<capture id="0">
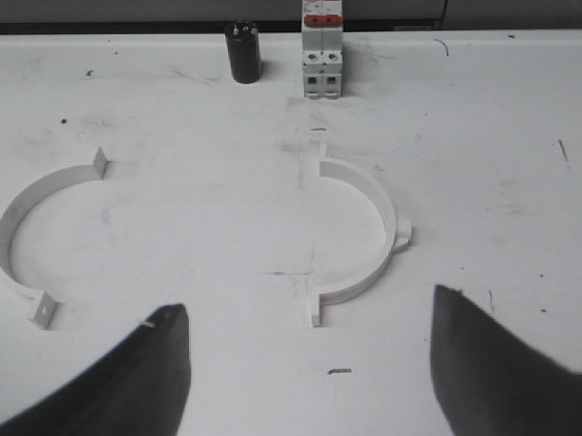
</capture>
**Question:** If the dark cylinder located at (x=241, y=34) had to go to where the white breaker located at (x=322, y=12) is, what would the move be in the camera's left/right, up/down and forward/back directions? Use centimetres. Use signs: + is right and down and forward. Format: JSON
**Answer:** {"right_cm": 7.1, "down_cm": -1.2, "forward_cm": -1.9}

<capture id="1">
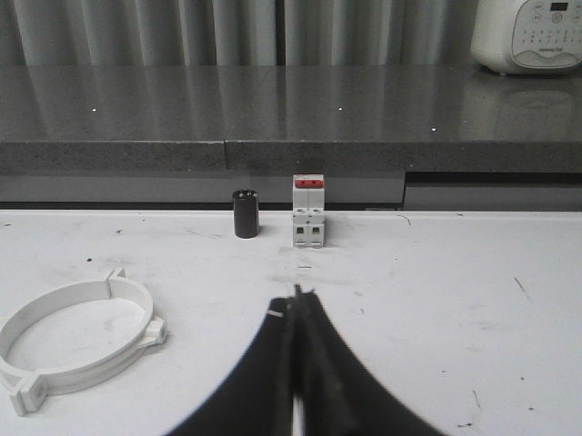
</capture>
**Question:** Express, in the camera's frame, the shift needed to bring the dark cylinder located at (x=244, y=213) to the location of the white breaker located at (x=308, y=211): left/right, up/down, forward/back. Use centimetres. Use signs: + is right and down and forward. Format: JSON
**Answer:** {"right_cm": 7.3, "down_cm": -0.2, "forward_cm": -2.3}

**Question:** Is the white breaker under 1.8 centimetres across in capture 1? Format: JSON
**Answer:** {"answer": false}

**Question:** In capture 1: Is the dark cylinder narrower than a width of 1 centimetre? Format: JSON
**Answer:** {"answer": false}

